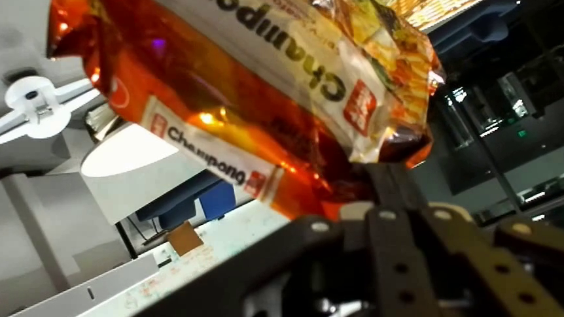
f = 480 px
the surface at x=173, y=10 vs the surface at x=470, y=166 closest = The surface at x=173, y=10
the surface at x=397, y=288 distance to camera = 3.6 inches
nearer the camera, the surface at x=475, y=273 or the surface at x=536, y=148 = The surface at x=475, y=273
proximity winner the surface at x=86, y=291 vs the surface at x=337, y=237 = The surface at x=337, y=237
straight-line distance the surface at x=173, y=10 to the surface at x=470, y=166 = 257.4 inches
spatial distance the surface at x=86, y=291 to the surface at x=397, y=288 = 19.0 inches
